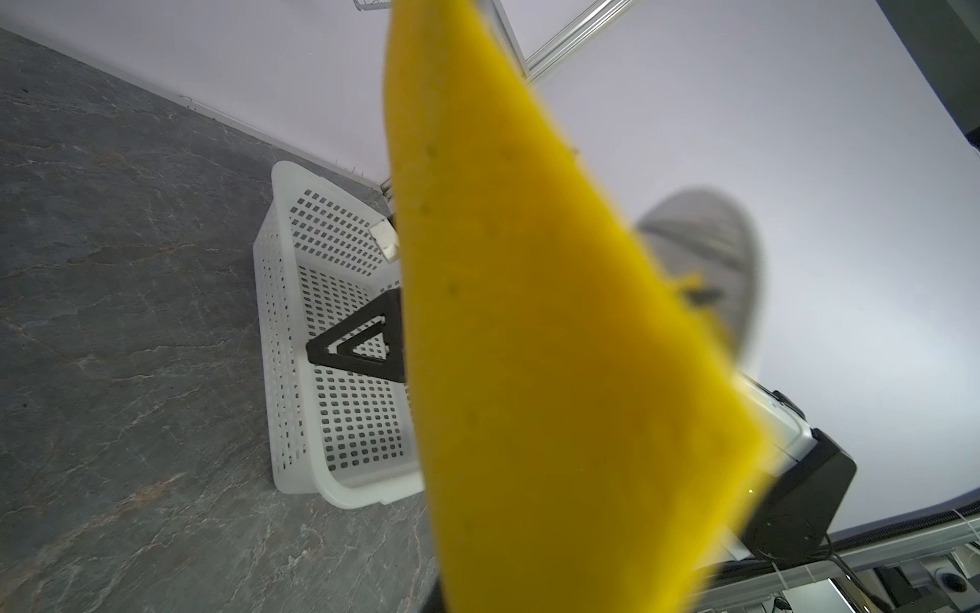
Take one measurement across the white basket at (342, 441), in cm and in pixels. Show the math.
True size ~ 33.1 cm
Edges: (315, 175), (351, 507)
Apparent size = sqrt((351 - 315)**2 + (507 - 175)**2) = 334 px
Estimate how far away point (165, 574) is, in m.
0.23
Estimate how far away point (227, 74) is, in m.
0.46
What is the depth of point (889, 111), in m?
0.57
